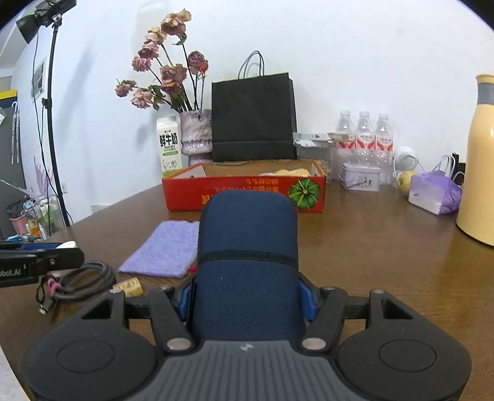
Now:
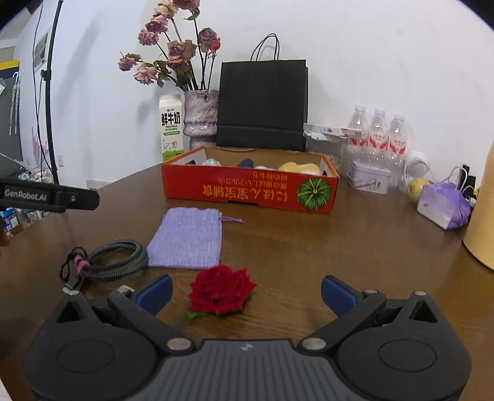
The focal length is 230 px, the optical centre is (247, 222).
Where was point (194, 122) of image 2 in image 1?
[190, 141]
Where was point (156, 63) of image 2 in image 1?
[151, 88]
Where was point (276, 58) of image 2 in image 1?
[262, 73]
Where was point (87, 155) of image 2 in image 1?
[90, 180]
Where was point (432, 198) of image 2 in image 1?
[421, 186]
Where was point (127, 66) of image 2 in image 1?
[124, 92]
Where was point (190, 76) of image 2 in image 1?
[184, 98]
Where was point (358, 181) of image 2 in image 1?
[349, 181]
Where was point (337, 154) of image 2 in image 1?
[327, 159]
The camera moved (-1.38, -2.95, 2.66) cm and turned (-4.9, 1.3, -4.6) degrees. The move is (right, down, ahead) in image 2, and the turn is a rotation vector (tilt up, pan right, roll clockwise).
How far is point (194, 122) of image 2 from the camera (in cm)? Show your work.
Match in image 1: (190, 141)
Lens distortion: too large to triangulate
Estimated depth ≈ 63.1 cm
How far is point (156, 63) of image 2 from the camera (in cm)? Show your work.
Match in image 1: (151, 88)
Lens distortion: too large to triangulate
Estimated depth ≈ 55.6 cm
